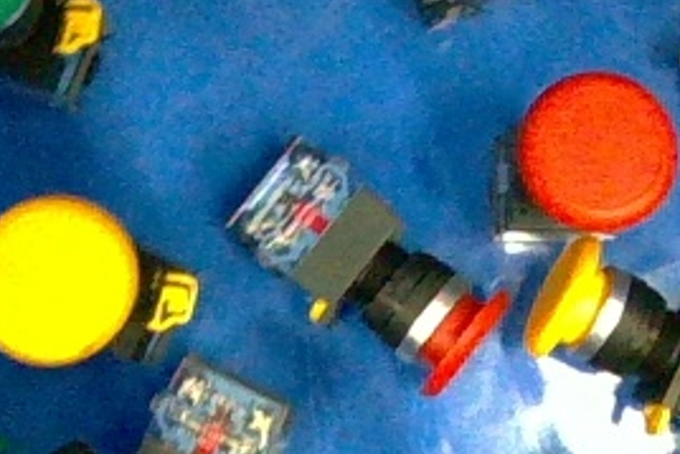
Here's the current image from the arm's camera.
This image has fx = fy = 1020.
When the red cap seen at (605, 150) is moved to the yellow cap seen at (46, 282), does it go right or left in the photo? Left.
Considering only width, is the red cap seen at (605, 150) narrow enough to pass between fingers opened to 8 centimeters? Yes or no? Yes.
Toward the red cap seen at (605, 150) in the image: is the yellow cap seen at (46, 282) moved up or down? Up.
